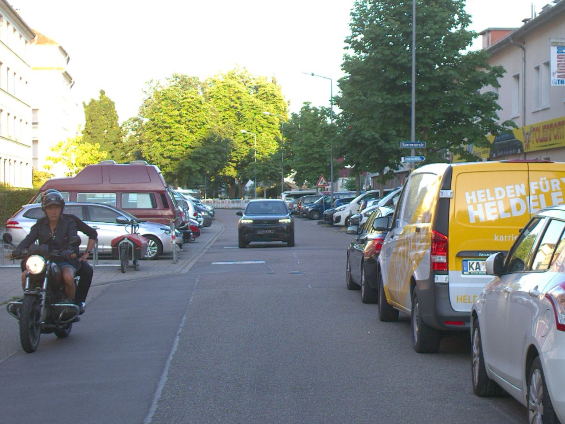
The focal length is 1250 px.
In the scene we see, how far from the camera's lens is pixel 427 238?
12018 millimetres

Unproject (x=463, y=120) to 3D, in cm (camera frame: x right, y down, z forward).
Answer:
(620, -313, 4272)

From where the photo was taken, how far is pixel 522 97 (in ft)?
169

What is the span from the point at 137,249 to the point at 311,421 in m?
17.9

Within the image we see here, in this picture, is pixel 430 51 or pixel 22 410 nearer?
pixel 22 410

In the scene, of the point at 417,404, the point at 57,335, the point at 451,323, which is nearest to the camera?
the point at 417,404

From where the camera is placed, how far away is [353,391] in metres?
9.89

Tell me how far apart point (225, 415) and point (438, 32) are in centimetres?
3432

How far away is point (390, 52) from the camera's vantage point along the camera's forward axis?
1636 inches

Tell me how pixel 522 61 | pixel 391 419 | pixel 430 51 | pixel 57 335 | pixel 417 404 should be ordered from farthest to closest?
1. pixel 522 61
2. pixel 430 51
3. pixel 57 335
4. pixel 417 404
5. pixel 391 419

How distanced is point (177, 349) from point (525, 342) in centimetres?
537

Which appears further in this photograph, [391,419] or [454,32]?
[454,32]

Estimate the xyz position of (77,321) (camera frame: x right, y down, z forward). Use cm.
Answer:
(-225, 119, 1372)

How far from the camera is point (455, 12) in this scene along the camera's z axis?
41245 mm

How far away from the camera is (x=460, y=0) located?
4221 cm

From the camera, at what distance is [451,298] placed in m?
11.3

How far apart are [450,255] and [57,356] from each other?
408 centimetres

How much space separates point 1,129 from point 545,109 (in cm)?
3795

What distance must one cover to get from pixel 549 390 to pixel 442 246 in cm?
445

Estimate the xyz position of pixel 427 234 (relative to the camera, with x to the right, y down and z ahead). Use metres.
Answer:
(1.42, 0.22, 12.22)

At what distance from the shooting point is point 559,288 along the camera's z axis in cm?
721

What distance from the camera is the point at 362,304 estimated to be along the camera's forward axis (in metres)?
17.9
